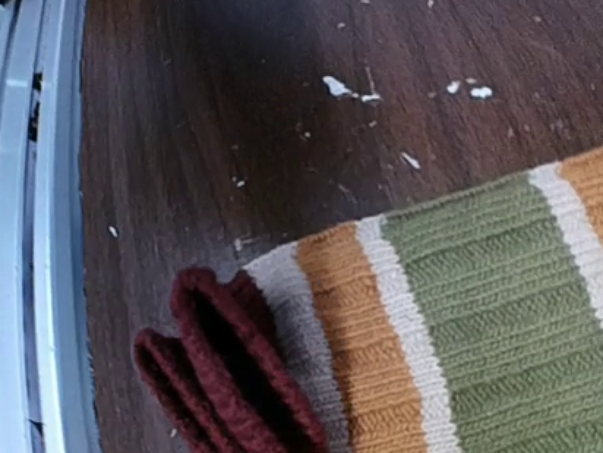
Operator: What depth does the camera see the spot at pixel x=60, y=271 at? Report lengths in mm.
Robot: 151 millimetres
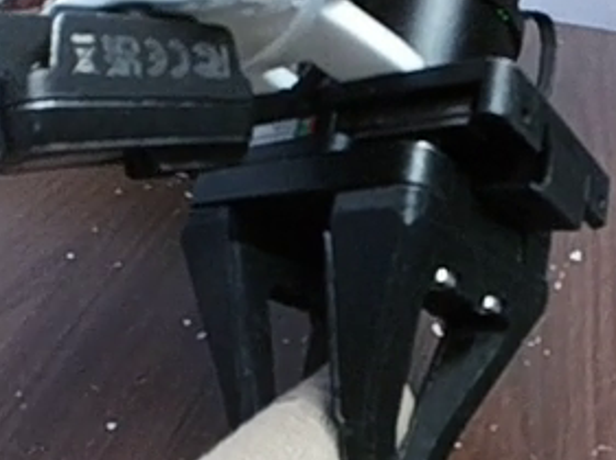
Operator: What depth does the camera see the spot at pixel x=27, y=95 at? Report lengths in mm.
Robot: 101 millimetres
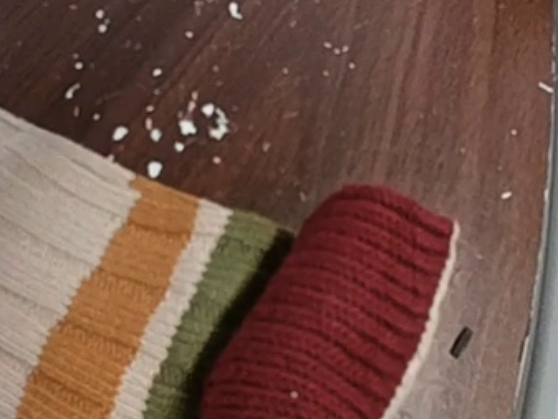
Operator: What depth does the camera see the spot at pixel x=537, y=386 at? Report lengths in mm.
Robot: 129 millimetres
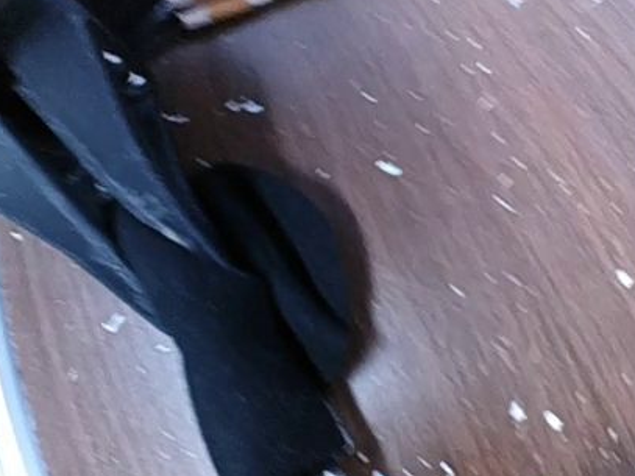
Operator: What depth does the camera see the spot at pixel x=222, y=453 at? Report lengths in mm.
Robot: 120 millimetres
